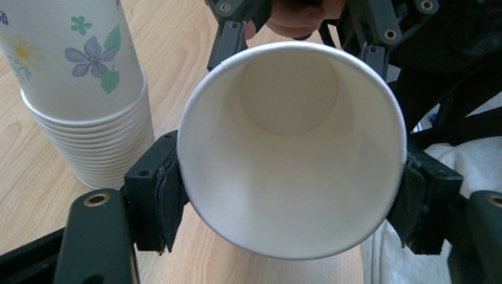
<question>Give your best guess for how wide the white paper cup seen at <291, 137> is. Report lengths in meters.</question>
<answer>0.068 m</answer>
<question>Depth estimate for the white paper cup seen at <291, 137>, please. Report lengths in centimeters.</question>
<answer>15.1 cm</answer>
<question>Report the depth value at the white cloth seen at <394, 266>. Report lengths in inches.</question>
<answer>8.6 in</answer>
